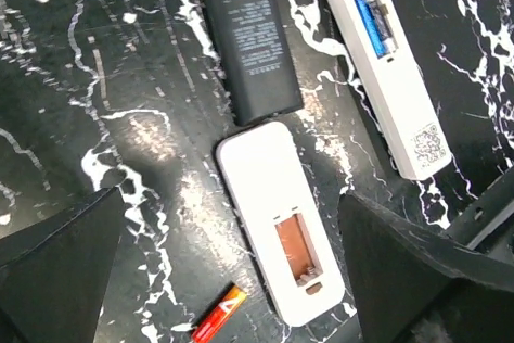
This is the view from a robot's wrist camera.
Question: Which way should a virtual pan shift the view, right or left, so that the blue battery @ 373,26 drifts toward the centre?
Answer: right

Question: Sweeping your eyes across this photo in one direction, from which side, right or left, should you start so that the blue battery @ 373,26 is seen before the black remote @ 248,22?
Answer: right

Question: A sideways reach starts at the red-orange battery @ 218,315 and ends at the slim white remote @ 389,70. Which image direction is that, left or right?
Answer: right

